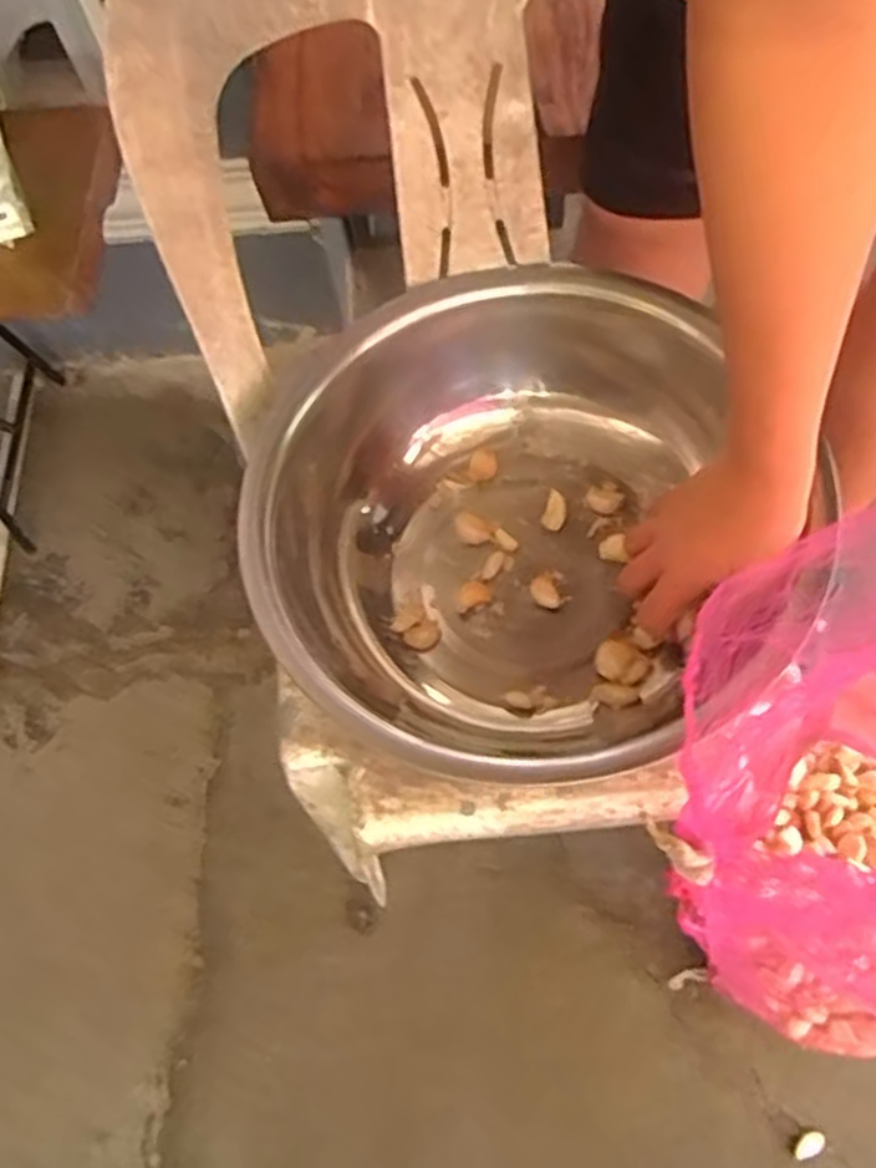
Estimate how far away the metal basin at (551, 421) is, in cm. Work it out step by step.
Edge pixels: (492, 269), (492, 781)
Actual span ~ 36.5 cm
Span in the image = 781 - 269 = 512 px
Focal length ~ 880 px
Distance = focal length * actual span / span in the image = 880 * 36.5 / 512 = 62.7 cm
